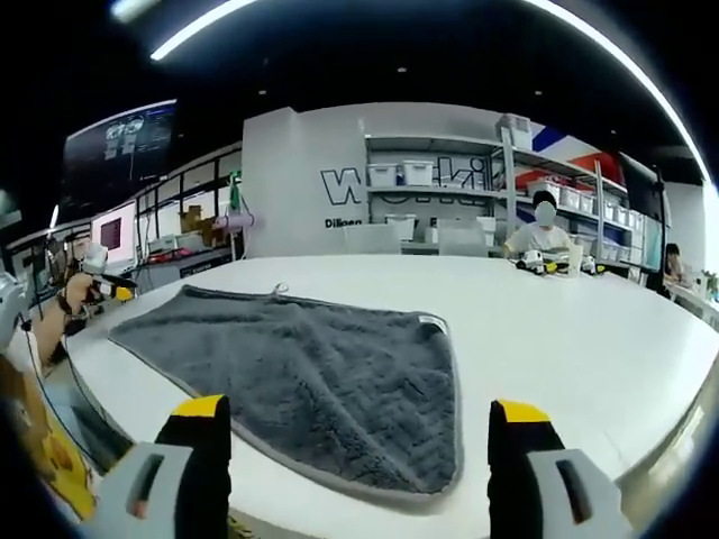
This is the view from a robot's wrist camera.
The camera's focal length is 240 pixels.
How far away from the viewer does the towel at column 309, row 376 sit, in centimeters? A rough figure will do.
26 centimeters
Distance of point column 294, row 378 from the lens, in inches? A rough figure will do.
10 inches
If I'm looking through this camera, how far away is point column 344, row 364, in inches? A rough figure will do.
11 inches
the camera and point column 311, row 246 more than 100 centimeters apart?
yep
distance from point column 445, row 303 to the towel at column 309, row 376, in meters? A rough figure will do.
0.36 meters
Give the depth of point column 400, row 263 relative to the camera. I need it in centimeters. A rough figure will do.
101 centimeters
